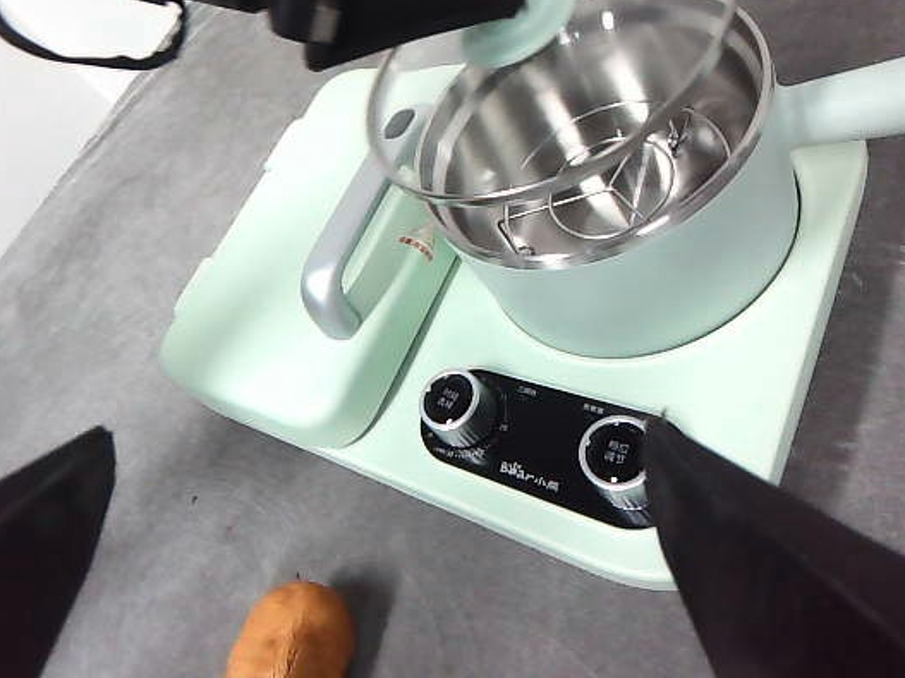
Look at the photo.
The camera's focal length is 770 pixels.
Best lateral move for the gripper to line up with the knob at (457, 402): right.
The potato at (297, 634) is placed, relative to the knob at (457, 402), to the left in this shot.
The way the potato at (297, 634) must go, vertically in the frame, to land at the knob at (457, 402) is up.
